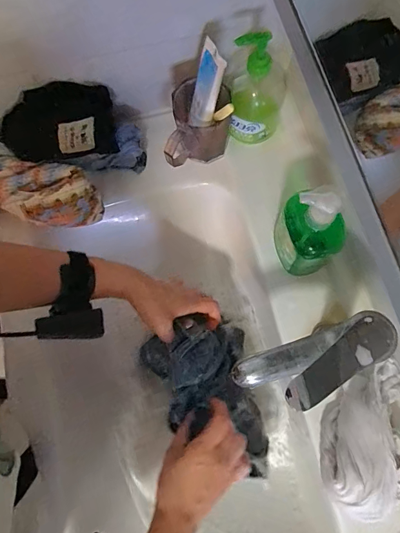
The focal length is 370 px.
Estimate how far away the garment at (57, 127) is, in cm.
50.9
